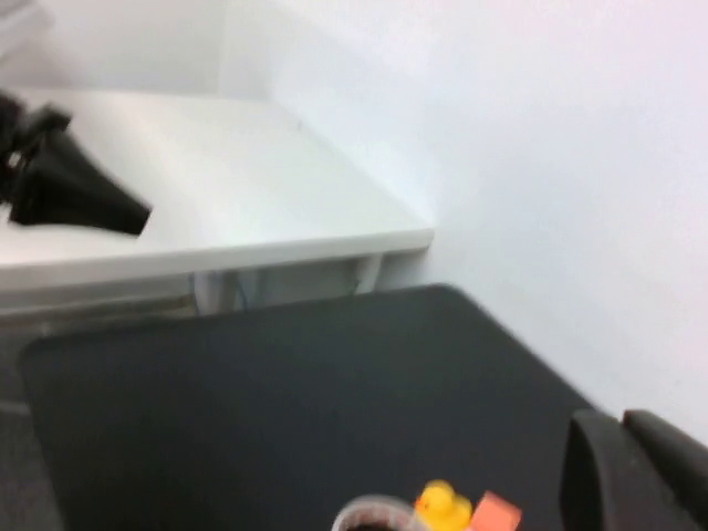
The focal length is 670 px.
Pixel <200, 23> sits 144 centimeters from the camera.
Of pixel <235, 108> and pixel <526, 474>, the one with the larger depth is pixel <235, 108>.
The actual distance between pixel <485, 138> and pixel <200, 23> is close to 84 centimeters.
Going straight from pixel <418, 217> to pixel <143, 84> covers 75 centimeters.
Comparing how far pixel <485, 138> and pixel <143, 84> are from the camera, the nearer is pixel <485, 138>.
